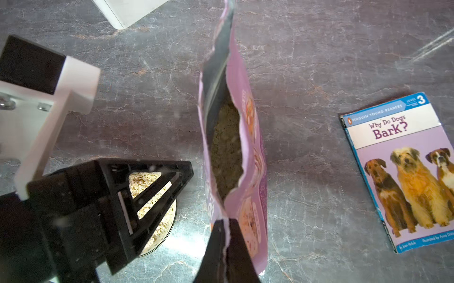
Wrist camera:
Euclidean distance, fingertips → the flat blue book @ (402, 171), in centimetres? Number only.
36.4

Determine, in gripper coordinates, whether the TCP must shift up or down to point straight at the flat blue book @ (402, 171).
down

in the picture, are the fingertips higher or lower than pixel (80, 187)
lower

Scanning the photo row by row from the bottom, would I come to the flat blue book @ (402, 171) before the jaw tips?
no

